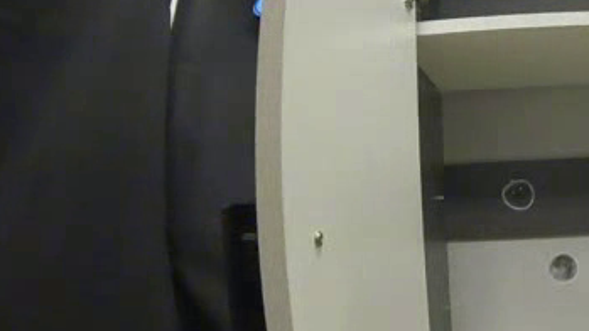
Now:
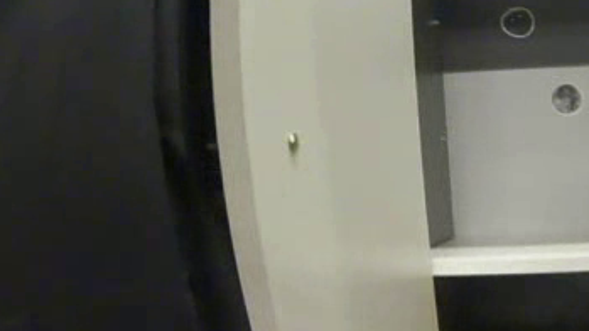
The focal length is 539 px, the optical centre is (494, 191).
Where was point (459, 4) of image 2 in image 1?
[464, 176]
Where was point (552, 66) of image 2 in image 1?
[550, 237]
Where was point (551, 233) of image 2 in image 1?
out of view
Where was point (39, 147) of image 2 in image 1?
[54, 271]
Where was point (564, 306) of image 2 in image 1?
out of view
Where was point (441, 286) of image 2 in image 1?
out of view
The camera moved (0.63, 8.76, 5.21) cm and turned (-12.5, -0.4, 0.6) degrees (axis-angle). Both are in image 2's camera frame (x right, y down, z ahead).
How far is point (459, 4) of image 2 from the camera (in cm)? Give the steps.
In image 1: (464, 176)
Lens distortion: too large to triangulate
Estimated depth ≈ 67.5 cm
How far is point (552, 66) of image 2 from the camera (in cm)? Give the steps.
In image 1: (550, 237)
Lens distortion: too large to triangulate
Estimated depth ≈ 68.4 cm
